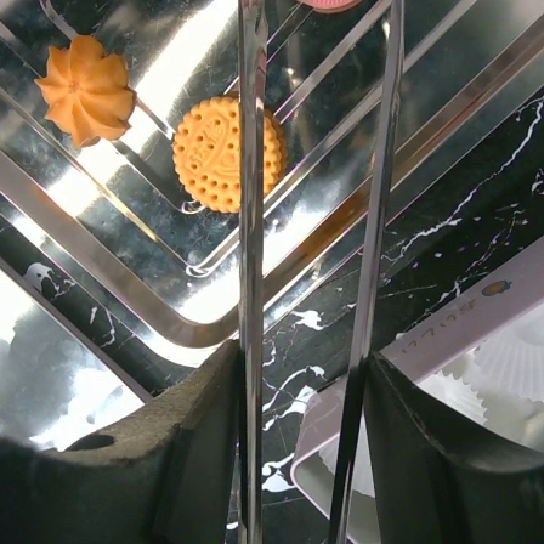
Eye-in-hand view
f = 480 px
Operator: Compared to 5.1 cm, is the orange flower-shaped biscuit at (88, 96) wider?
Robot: No.
